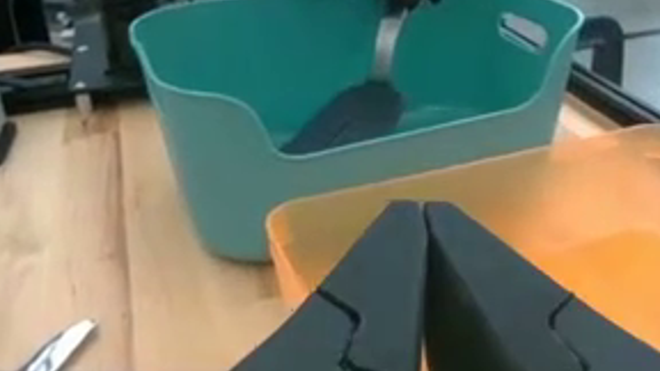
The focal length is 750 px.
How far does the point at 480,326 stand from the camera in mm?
74

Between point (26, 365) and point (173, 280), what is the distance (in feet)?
0.295

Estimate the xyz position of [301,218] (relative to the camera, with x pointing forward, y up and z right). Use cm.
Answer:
(38.2, -1.6, -1.4)

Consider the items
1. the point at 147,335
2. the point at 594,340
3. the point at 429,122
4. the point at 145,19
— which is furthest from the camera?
the point at 429,122

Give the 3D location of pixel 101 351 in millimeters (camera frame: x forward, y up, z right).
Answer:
(397, -84, -117)

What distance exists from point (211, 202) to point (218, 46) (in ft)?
0.525

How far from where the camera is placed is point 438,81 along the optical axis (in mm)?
609

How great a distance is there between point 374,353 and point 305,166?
34.3cm

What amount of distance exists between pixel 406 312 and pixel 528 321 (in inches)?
0.45

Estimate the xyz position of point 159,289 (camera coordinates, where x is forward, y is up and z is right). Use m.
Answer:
(0.441, -0.059, -0.098)

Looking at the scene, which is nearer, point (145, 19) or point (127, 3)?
point (145, 19)

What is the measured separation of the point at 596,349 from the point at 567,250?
40.0 centimetres

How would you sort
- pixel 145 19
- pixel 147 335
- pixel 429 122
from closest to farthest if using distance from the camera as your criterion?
pixel 147 335, pixel 145 19, pixel 429 122

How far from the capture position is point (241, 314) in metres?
0.416

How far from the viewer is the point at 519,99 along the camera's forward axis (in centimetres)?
55.6

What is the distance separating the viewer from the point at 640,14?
337.3 centimetres

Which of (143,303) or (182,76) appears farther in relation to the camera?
(182,76)

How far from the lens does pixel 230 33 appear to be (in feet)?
1.787

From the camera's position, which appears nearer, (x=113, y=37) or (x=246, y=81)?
(x=246, y=81)

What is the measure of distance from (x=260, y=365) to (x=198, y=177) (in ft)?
1.205

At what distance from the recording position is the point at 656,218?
0.446 meters

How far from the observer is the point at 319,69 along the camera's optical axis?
1.906 ft

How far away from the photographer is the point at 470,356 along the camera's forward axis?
3.09 inches
